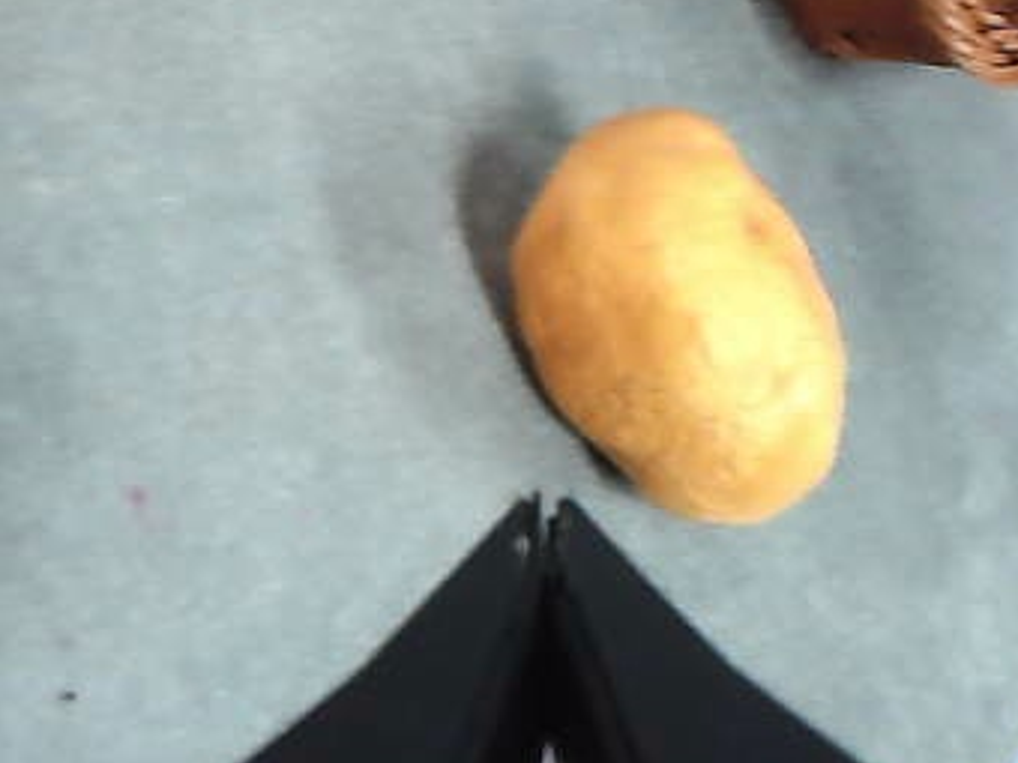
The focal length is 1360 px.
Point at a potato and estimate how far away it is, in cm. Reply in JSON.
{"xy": [678, 315], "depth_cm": 26.6}
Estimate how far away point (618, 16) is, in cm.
35.3
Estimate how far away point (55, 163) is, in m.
0.236
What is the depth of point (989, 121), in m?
0.481
